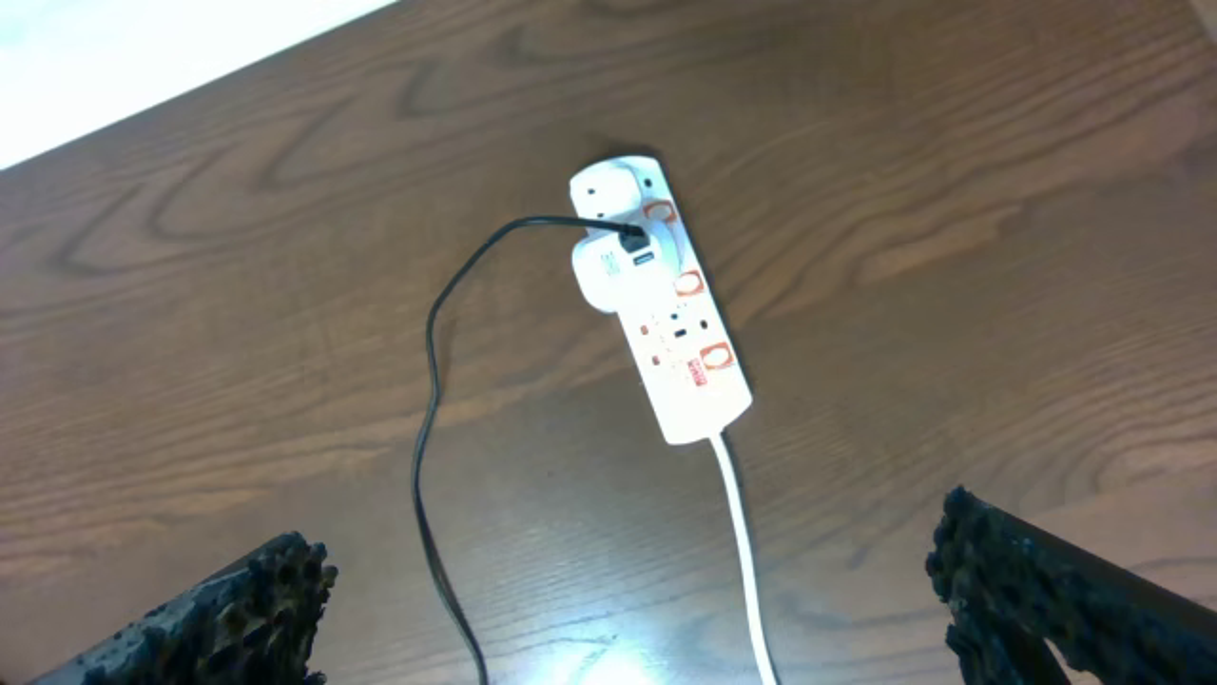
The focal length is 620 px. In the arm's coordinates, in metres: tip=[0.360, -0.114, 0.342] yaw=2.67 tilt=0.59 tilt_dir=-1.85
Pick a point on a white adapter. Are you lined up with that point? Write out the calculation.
White adapter: pixel (643, 284)
Spot straight below the gripper: (668, 461)
Offset right in the image ≈ -0.014 m
Offset up in the image ≈ 0.115 m
Image right, in the arm's axes = (cos(yaw), sin(yaw)) = (cos(2.67), sin(2.67)) = (-0.891, 0.454)
Image up, in the arm's axes = (-sin(yaw), cos(yaw)) = (-0.454, -0.891)
Move = offset right × image right + offset up × image up = -0.014 × (-0.891, 0.454) + 0.115 × (-0.454, -0.891) = (-0.040, -0.109) m
New position = tip + move = (0.360, -0.114) + (-0.040, -0.109) = (0.320, -0.223) m
Distance to move = √((-0.040)² + (-0.109)²) = 0.116 m
Lined up (within 0.02 m)? 0.116 ≥ 0.02, so no
